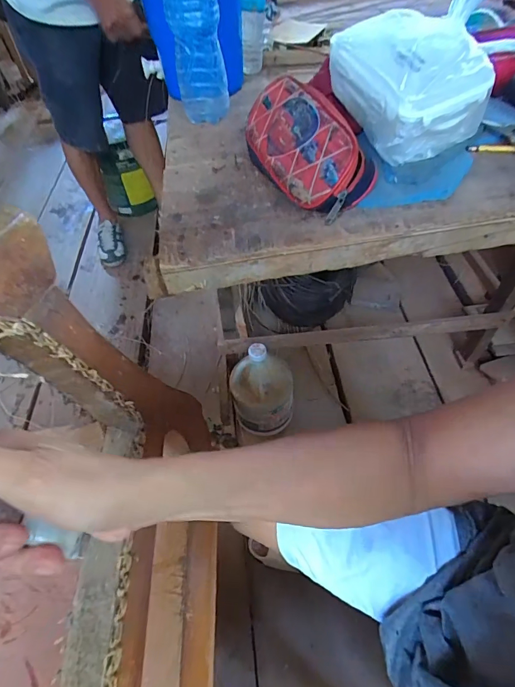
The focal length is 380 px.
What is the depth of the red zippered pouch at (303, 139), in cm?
48.9
